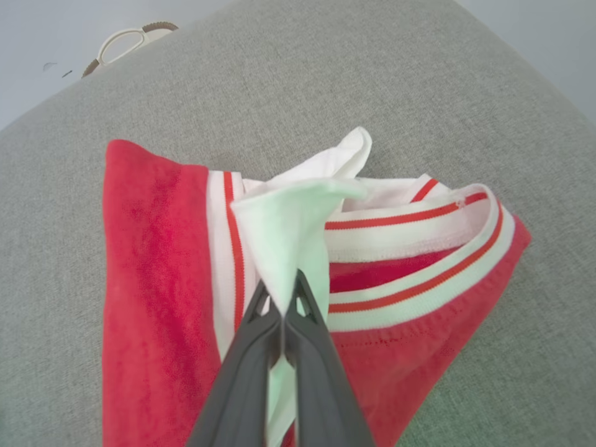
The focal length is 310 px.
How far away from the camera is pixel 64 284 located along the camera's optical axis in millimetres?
189

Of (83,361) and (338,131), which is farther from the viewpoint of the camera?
(338,131)

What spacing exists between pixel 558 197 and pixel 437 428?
14.3 centimetres

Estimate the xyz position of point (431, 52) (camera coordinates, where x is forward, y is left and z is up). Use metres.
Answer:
(0.238, -0.102, 0.131)

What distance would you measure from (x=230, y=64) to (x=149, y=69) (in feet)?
0.273

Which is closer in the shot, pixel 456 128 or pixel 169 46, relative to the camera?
pixel 456 128

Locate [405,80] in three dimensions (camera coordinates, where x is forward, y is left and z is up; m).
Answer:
(0.231, -0.080, 0.107)

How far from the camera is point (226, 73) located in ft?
0.847

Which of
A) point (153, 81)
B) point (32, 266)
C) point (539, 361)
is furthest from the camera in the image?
point (153, 81)

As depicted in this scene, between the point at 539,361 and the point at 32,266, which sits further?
the point at 32,266

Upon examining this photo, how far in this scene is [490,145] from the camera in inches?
7.72

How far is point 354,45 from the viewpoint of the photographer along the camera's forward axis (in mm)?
254

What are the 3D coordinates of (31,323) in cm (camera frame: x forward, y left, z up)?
(18.2, 17.1, -6.5)

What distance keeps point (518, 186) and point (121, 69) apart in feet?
1.130

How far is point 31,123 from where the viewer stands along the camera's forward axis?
274mm

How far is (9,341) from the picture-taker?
0.596ft

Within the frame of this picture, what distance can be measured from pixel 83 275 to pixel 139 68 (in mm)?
207

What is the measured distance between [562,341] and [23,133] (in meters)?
0.430

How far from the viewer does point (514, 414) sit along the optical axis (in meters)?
0.137

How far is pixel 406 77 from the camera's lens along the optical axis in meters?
0.232

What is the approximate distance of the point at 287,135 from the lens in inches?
8.63

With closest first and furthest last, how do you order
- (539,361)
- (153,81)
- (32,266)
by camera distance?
(539,361), (32,266), (153,81)

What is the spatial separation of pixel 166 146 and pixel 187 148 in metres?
0.019
